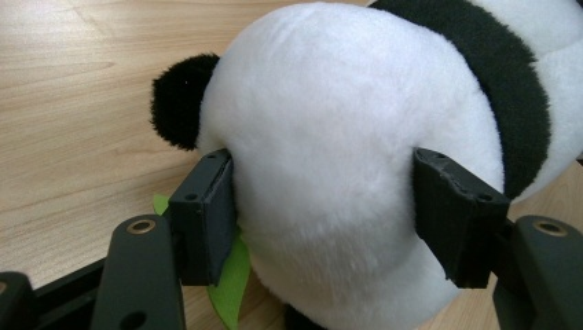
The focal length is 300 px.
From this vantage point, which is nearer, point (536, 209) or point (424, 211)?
point (424, 211)

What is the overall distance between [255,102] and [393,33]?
4.7 cm

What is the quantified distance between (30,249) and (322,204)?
4.45 inches

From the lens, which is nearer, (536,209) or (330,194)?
(330,194)

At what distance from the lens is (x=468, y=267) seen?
0.217 feet

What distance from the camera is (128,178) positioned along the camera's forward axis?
0.142 m

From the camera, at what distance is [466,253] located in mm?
66

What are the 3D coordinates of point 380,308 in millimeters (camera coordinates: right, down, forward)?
(27, 44, 90)

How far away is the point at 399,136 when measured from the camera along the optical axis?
0.283 ft

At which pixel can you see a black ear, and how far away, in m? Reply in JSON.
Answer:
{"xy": [183, 101], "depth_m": 0.120}

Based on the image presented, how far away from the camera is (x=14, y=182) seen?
0.121 metres

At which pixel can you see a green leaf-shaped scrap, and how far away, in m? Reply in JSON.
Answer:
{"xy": [228, 285], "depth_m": 0.093}

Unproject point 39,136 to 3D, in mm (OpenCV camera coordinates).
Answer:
(-115, -13, 134)

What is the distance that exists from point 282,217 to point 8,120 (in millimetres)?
137

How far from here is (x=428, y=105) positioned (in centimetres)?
9.0

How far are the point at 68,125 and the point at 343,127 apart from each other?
13.7 centimetres

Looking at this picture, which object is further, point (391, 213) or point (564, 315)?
point (391, 213)

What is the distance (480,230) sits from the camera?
0.064 metres

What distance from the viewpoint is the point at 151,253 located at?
59 millimetres
